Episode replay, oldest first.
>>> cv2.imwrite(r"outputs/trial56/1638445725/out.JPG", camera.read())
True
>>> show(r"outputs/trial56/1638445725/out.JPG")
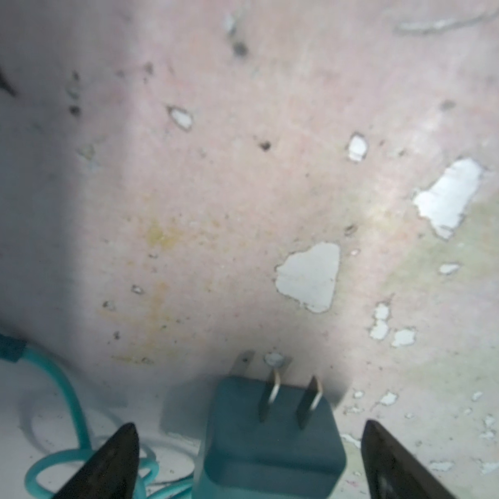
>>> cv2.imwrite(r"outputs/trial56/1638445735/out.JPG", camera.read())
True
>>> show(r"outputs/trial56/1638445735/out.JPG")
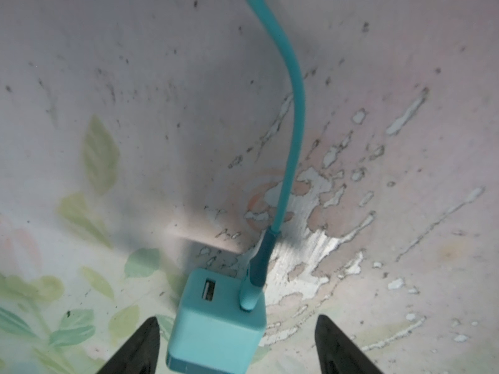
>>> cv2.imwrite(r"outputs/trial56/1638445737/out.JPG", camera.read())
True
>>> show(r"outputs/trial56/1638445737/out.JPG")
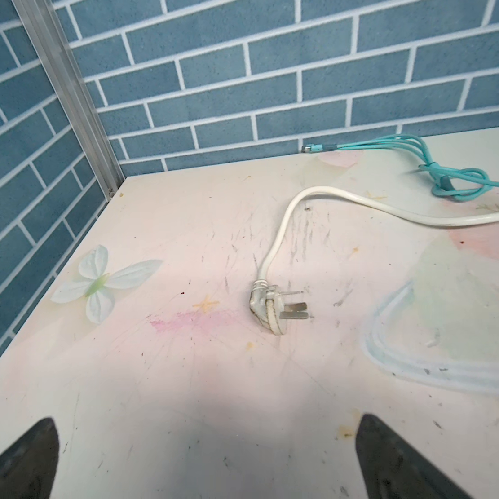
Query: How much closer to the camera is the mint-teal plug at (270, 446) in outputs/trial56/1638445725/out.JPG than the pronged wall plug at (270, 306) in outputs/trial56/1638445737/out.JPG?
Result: 0.159 meters
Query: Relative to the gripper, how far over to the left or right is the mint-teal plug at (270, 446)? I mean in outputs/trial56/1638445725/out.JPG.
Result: 0.005 meters to the right
